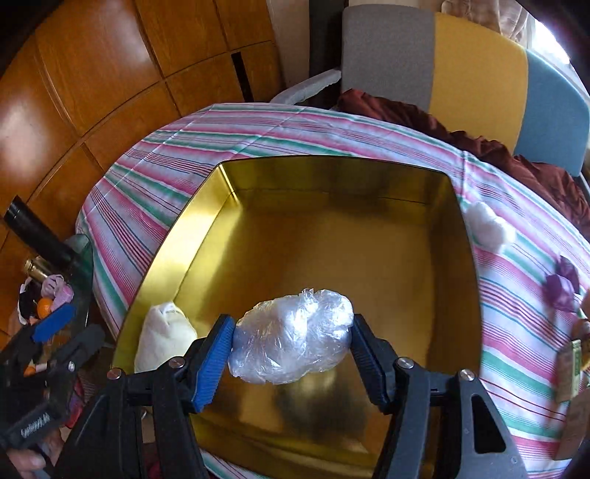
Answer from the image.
Query: which one is more distant point x=139, y=341 or the gold metal tin at x=207, y=236
Result: The gold metal tin at x=207, y=236 is more distant.
Query: Is point x=200, y=223 in front of point x=236, y=337, as seen from the camera? (yes/no)
Result: no
Query: From the camera's point of view, is point x=289, y=254 more than 520 mm away? (yes/no)
Result: no
Query: What's the range from the camera to point x=464, y=212?
Result: About 215 mm from the camera.
